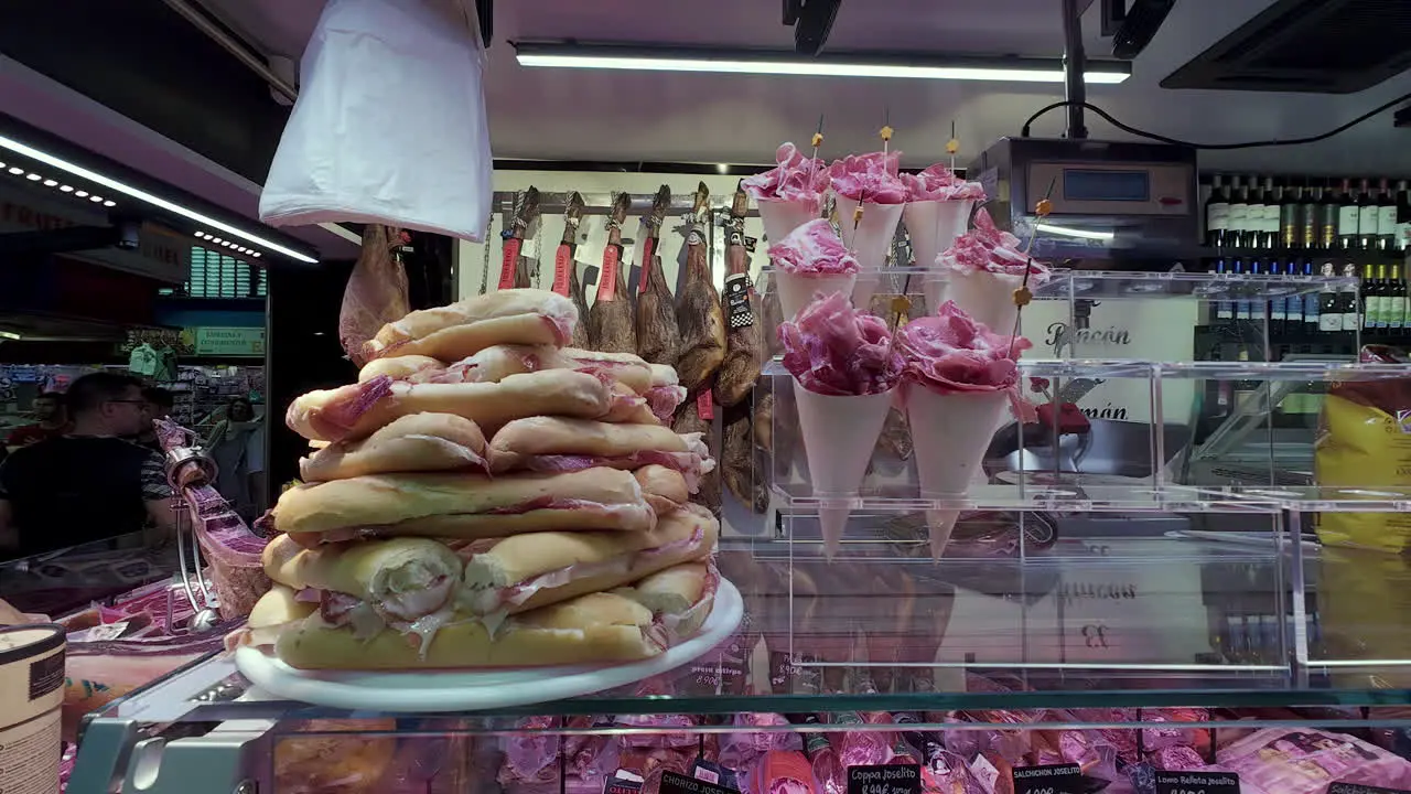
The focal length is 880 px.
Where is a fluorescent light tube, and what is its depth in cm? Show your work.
Location: (811, 65)
Endpoints: (515, 56), (1129, 74)
Size in the image = √((1129 − 515)² + (74 − 56)²) = 614 px
Physical size ≈ 127.9 cm
Depth = focal length × physical size ÷ size in the image = 880 × 127.9 ÷ 614 = 183.3 cm
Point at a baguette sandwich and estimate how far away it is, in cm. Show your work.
Location: (484, 642)
Endpoints: (276, 650), (665, 631)
Size in the image = √((665 − 276)² + (650 − 631)²) = 389 px
Physical size ≈ 21.9 cm
Depth = focal length × physical size ÷ size in the image = 880 × 21.9 ÷ 389 = 49.5 cm
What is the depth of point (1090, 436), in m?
0.81
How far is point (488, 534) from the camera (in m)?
0.51
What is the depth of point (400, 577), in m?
0.48
